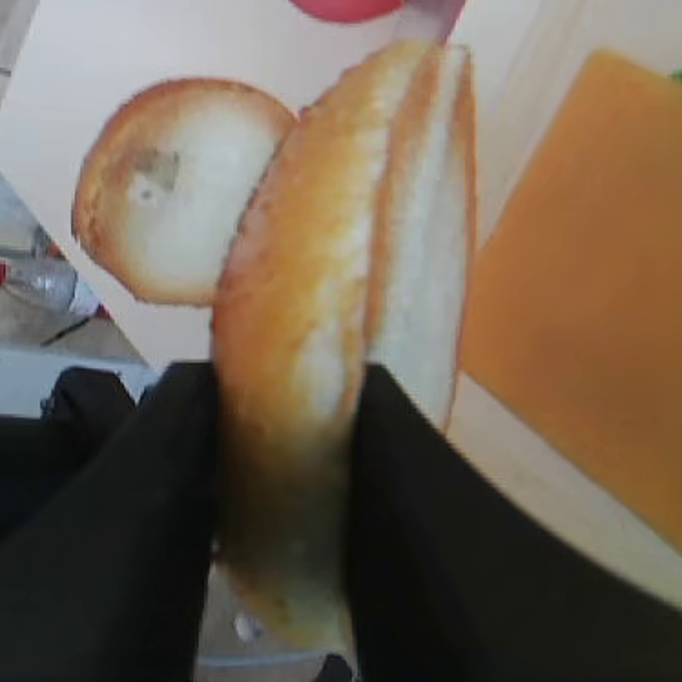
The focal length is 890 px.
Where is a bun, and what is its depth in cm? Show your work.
Position in the image: (174, 166)
Opposite edges: (123, 283), (218, 80)
Size in the image = √((218 - 123)² + (283 - 80)²) = 224 px
True size ≈ 8.4 cm
Depth = focal length × true size / size in the image = 890 × 8.4 / 224 = 33.4 cm
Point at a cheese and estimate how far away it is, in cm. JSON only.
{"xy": [661, 318], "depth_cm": 18.9}
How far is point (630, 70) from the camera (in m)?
0.21
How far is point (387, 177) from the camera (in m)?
0.12
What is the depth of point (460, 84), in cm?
14.5
